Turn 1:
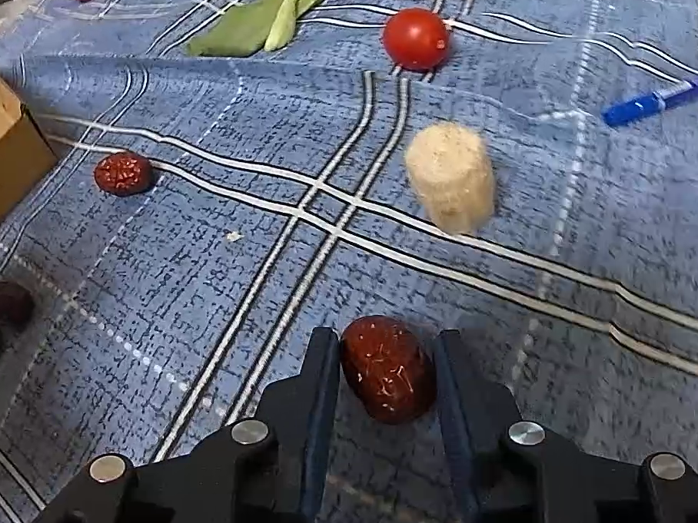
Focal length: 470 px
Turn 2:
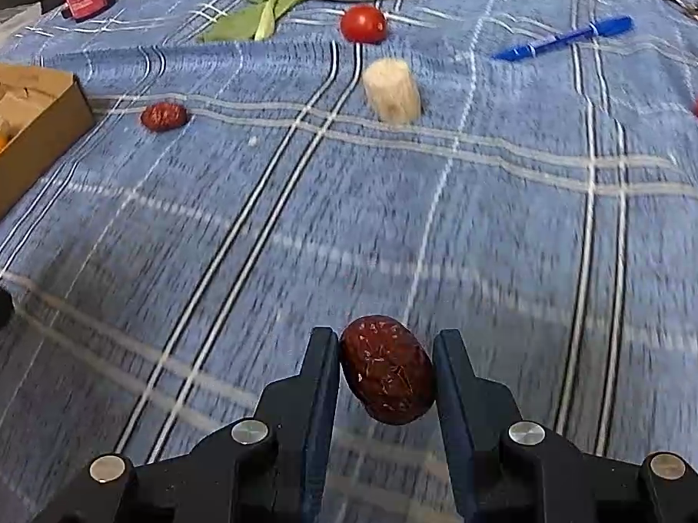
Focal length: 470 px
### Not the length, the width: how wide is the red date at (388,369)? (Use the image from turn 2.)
approximately 0.021 metres

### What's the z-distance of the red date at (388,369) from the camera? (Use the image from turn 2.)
approximately 0.109 metres

